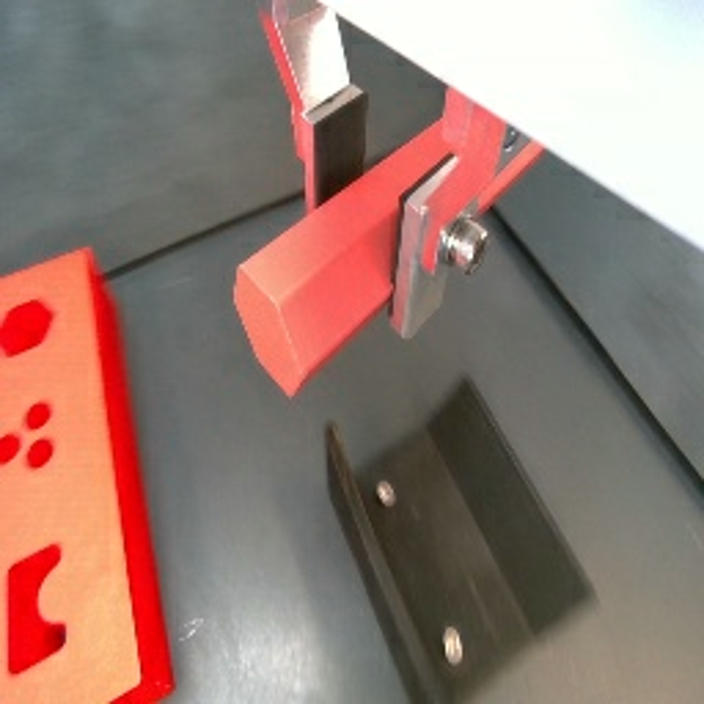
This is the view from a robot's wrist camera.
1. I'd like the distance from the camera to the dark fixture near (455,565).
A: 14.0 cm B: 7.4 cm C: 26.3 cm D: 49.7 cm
C
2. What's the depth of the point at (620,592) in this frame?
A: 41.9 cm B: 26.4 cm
B
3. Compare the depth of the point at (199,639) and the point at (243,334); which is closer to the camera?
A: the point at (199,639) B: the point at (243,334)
A
